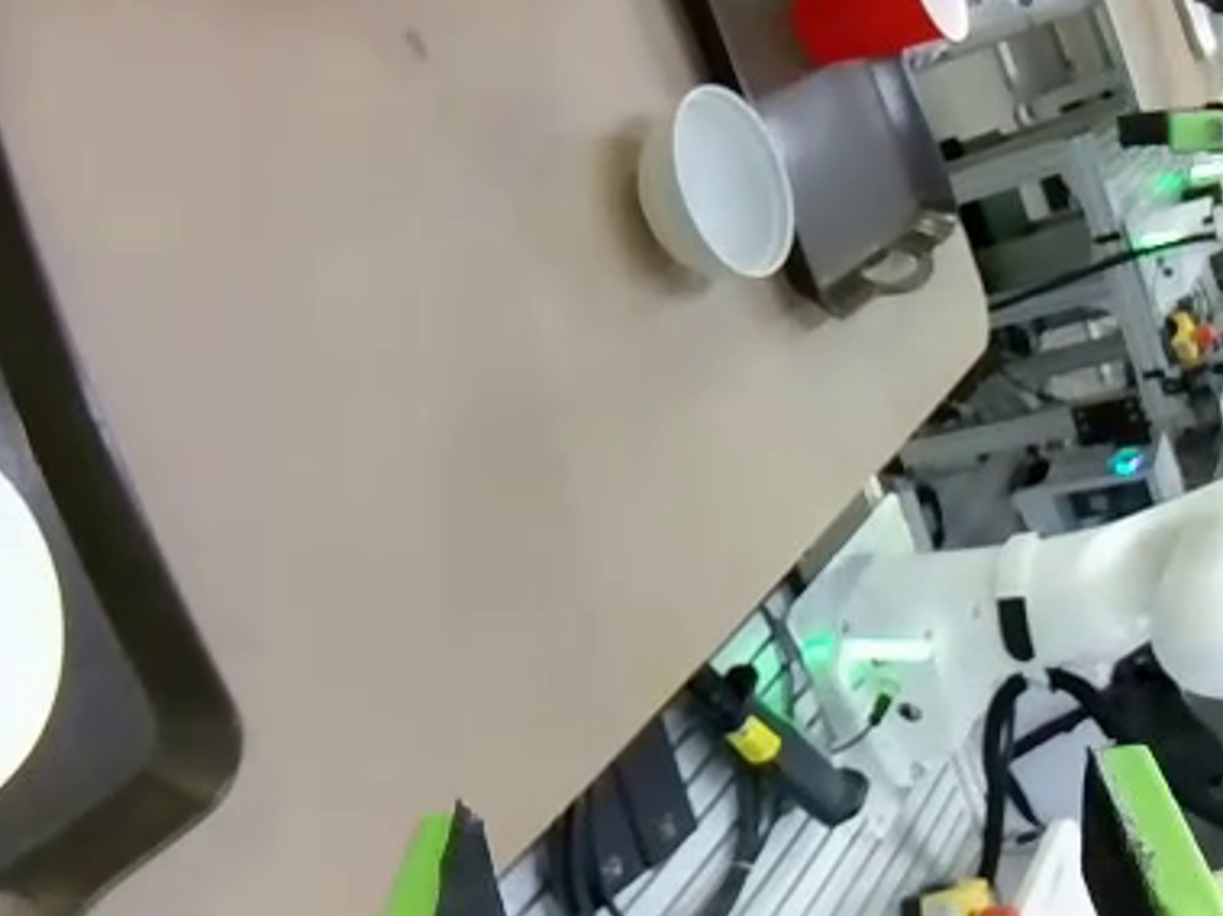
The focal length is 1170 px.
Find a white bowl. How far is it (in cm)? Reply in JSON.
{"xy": [711, 179], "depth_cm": 70.6}
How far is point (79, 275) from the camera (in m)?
0.40
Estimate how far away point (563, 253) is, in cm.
68.0
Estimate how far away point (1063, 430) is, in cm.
302.0
